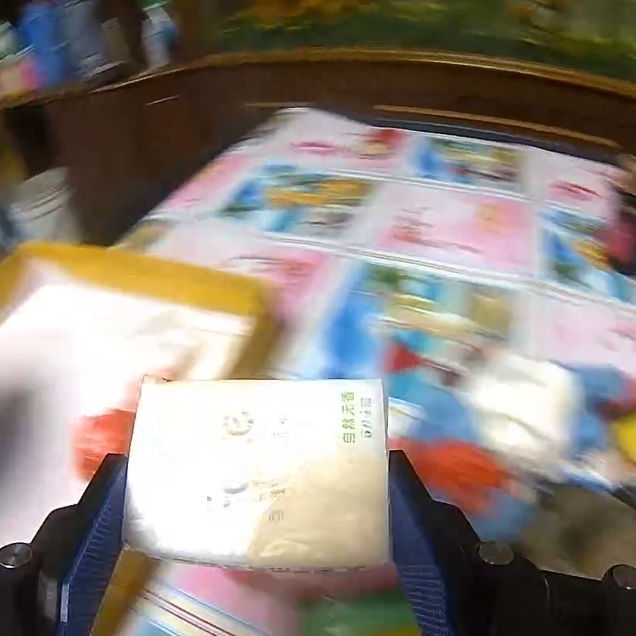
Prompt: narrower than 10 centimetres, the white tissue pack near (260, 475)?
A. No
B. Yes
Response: B

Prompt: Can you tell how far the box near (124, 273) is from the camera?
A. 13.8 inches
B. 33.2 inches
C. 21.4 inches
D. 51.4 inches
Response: A

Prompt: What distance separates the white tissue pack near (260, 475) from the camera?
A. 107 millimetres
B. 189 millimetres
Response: A

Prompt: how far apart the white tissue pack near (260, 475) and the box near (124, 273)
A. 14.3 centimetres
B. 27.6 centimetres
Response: B

